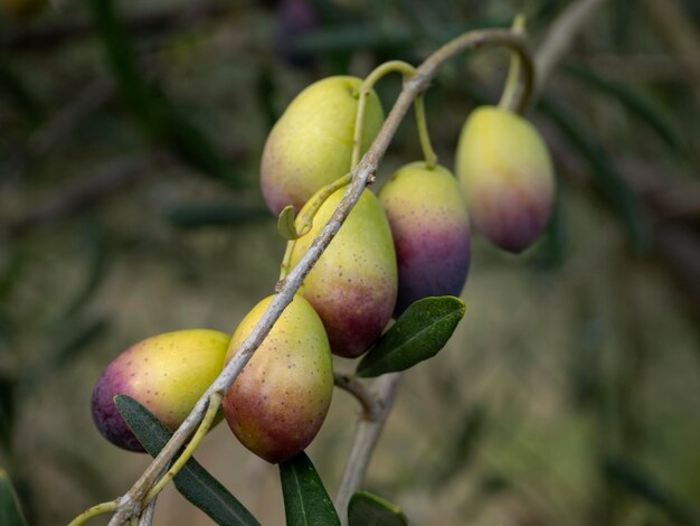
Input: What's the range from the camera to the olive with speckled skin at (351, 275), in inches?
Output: 7.6 inches
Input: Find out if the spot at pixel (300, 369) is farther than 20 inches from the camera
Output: No
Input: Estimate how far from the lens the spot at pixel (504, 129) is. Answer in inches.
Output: 9.7 inches
